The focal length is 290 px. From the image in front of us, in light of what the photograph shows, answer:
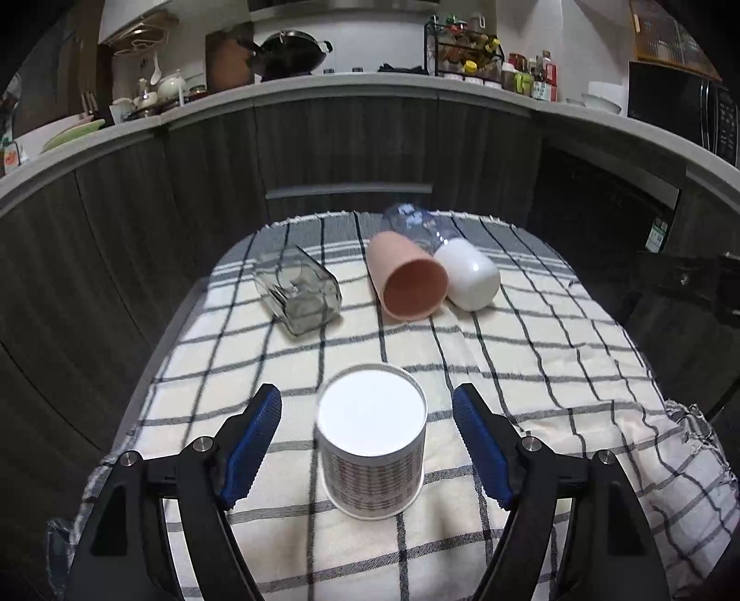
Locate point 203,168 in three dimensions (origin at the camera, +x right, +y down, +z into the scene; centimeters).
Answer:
(-58.4, -52.0, 79.8)

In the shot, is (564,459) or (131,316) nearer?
(564,459)

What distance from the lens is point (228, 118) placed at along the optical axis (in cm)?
69.5

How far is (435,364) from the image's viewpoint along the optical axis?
257 millimetres

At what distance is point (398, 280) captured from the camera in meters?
0.314

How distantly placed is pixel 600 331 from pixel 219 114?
1124 mm

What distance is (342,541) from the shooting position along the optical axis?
0.458 feet

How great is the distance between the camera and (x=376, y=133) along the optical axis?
2.573ft

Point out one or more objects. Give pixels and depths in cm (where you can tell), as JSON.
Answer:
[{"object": "white-capped clear bottle", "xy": [465, 275]}, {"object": "square glass", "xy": [299, 296]}, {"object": "houndstooth paper cup", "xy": [373, 439], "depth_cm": 10.9}, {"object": "checked cloth", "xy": [532, 370], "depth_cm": 24.6}, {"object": "pink cup", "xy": [410, 285], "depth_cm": 31.3}]

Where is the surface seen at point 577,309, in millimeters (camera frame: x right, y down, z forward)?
(292, -5, 315)

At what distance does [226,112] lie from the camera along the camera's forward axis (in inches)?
26.68

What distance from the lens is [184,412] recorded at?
0.209m

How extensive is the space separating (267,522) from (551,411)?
24.2cm

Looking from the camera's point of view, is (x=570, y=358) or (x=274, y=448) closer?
(x=274, y=448)

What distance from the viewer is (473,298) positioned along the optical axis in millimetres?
295

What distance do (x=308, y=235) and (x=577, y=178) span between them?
2.633ft

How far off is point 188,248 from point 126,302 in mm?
437

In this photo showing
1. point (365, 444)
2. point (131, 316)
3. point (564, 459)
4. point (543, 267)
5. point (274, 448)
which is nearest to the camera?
point (564, 459)
